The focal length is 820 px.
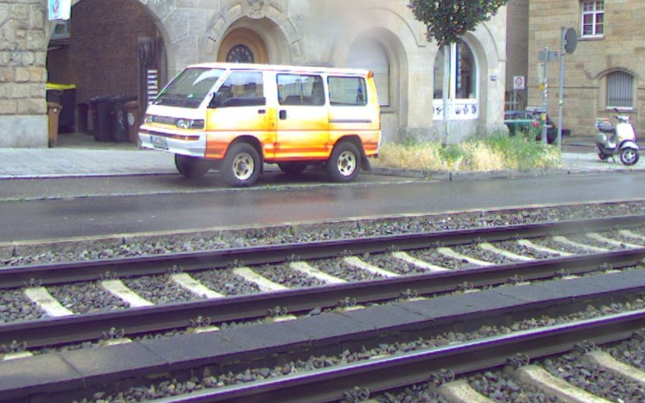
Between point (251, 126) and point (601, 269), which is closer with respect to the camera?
point (601, 269)

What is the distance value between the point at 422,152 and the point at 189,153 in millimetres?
5133

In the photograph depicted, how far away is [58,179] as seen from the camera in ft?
39.7

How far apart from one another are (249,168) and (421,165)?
4.12m

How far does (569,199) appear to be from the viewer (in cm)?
1204

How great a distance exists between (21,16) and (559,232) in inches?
415

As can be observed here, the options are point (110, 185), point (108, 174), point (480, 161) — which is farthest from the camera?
point (480, 161)

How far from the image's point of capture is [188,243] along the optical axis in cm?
798

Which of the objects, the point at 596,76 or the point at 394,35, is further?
the point at 596,76

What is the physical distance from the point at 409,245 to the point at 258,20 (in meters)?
11.3

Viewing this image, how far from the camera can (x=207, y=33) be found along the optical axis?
704 inches

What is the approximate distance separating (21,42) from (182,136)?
4967 mm

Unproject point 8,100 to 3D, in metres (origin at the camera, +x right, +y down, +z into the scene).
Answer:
(-6.09, -1.84, 15.12)

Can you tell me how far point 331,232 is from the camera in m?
8.80

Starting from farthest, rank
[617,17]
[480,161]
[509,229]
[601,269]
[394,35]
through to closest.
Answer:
[617,17] → [394,35] → [480,161] → [509,229] → [601,269]

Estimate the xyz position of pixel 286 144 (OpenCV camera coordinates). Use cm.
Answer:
(-63, -93, 1382)

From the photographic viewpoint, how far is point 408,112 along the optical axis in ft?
72.6

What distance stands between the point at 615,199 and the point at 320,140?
4.60 metres

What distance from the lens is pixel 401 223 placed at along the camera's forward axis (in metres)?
9.77

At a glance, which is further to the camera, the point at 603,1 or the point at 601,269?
the point at 603,1

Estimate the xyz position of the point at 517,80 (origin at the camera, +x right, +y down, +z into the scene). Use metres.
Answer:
(9.19, -5.67, 40.83)

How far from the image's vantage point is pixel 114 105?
721 inches

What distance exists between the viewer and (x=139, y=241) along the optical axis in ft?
25.5
